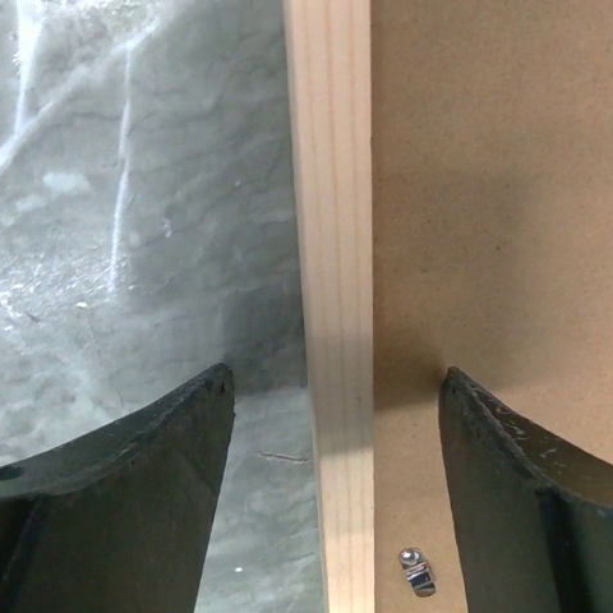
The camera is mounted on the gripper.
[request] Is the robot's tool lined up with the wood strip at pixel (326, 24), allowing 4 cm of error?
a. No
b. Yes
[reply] a. No
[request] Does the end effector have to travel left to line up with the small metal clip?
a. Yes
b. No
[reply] b. No
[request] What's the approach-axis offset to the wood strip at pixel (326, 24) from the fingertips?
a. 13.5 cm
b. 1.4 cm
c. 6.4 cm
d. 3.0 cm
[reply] d. 3.0 cm
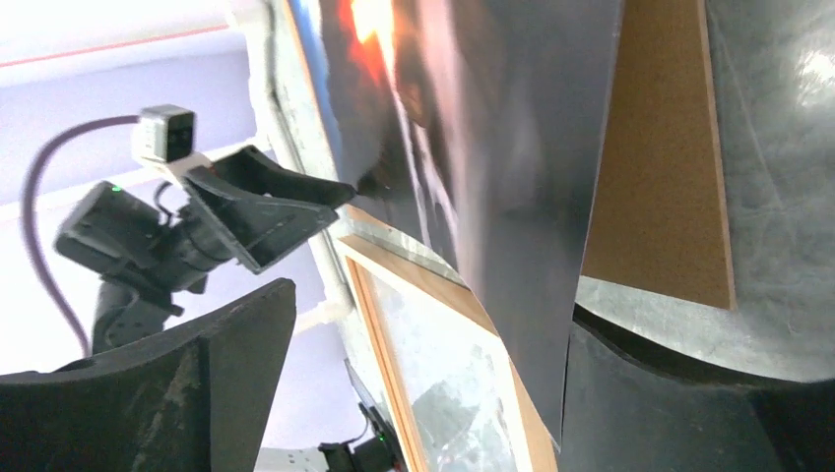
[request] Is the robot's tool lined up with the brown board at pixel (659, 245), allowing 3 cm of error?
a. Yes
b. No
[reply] b. No
